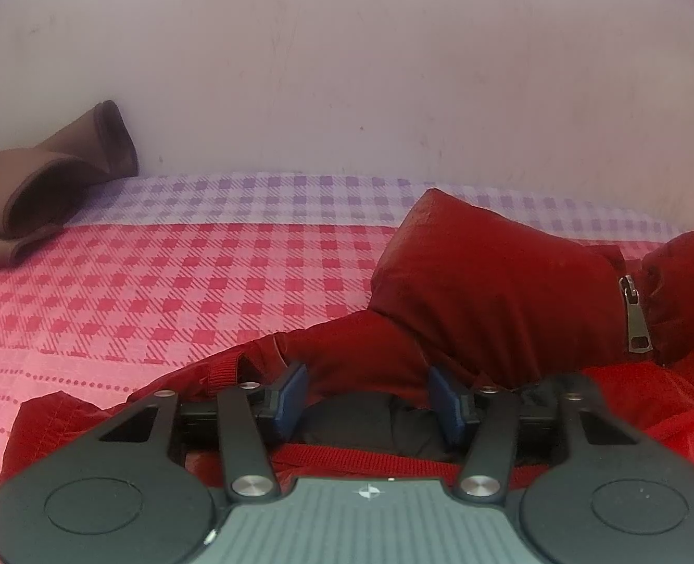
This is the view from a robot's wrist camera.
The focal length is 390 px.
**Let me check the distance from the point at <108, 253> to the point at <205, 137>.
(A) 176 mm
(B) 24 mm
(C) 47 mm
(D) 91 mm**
(A)

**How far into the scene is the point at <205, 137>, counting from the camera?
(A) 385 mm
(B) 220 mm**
(A)

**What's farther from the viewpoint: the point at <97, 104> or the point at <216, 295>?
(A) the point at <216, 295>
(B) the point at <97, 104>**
(B)

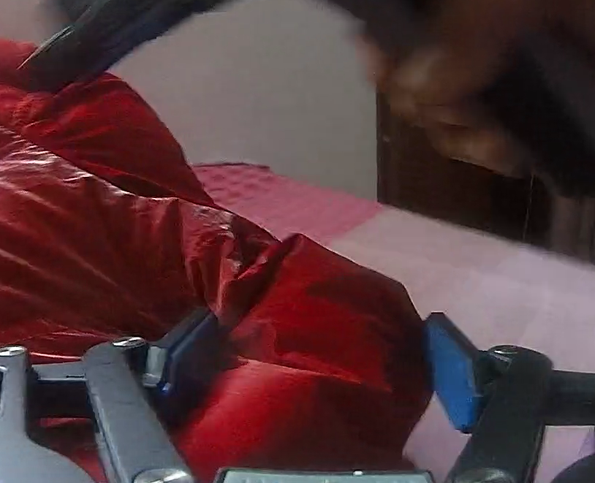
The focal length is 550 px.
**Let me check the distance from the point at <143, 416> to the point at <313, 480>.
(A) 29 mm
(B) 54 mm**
(A)

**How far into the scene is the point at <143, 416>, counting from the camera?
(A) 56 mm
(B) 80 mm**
(B)

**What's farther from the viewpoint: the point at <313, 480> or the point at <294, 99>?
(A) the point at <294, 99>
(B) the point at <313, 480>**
(A)

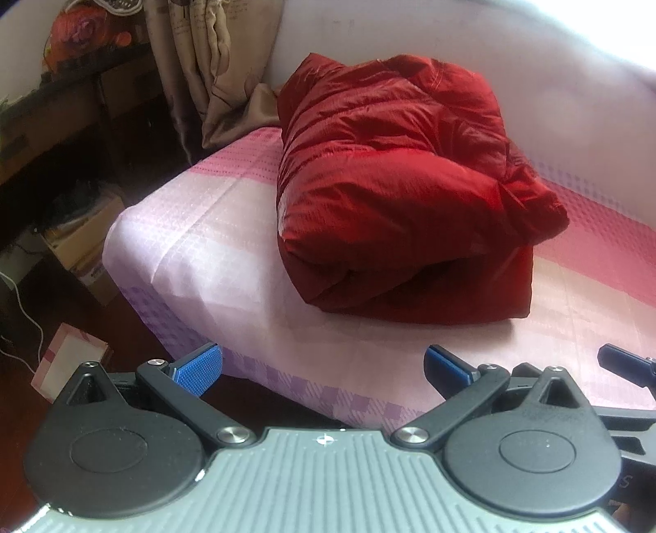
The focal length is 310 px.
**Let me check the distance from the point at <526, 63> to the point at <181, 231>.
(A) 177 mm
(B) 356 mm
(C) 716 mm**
(C)

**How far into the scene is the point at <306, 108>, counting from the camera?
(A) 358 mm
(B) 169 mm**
(A)

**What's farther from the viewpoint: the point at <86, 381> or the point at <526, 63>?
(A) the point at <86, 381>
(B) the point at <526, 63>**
(B)

